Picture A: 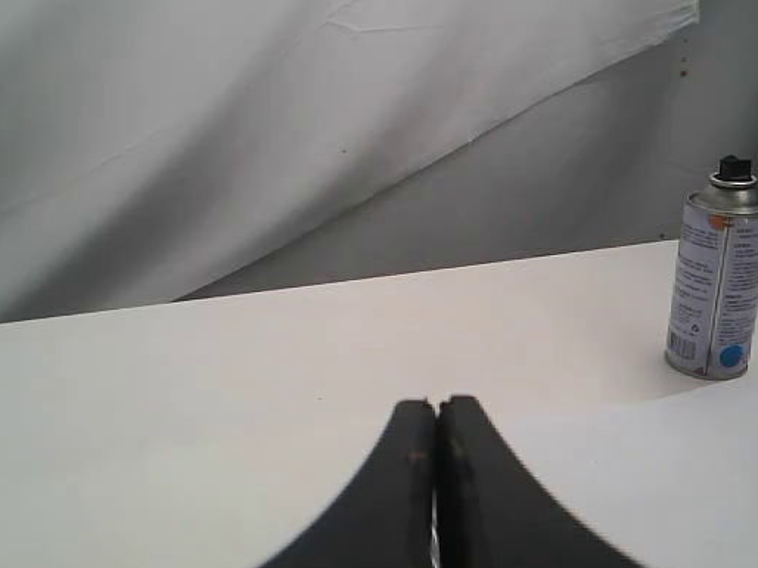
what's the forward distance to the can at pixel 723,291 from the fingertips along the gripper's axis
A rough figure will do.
15 inches
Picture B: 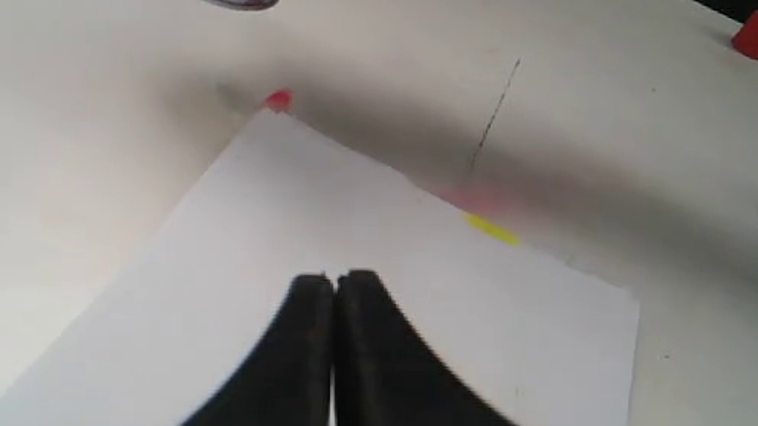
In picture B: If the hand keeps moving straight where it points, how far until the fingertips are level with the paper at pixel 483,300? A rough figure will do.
9 inches
